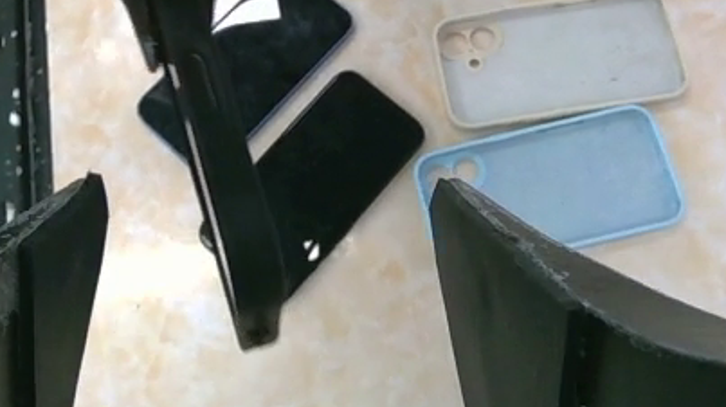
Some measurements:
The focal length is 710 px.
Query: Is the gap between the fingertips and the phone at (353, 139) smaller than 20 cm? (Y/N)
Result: N
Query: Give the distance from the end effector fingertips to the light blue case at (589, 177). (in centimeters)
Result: 33.9 cm
